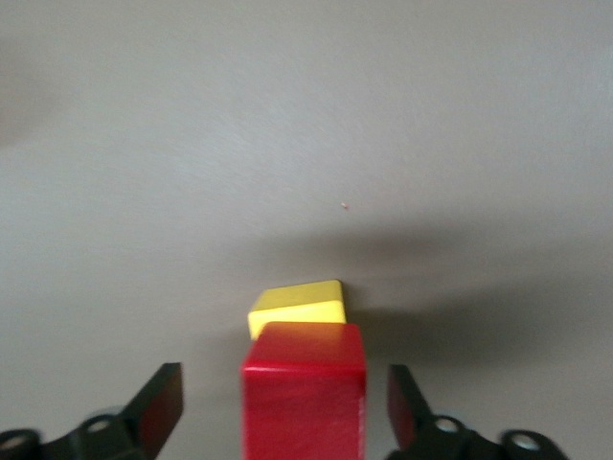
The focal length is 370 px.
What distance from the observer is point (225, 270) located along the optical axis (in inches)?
9.56

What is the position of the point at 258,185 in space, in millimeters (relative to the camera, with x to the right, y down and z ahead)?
(-32, -31, 234)

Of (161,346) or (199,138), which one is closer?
(199,138)

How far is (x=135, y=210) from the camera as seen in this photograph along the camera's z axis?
240mm

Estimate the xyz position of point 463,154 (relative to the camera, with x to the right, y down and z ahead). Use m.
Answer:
(0.094, -0.048, 0.225)

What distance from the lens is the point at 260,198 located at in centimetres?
23.5

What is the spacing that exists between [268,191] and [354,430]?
144 millimetres

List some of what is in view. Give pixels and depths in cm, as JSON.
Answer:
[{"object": "yellow block", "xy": [299, 305], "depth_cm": 20.4}, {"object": "red block", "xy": [305, 388], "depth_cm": 14.6}]

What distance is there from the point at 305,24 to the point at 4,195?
0.223 meters

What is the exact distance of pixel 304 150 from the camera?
0.754ft

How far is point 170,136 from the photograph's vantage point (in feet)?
0.762

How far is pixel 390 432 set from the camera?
253 millimetres

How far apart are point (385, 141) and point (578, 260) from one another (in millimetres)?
143

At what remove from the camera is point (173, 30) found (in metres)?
0.223

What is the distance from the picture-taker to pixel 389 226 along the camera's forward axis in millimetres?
234

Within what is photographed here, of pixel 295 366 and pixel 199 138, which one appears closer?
pixel 295 366

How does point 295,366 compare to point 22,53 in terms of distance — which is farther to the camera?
point 22,53

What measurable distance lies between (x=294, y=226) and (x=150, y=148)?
0.104 m
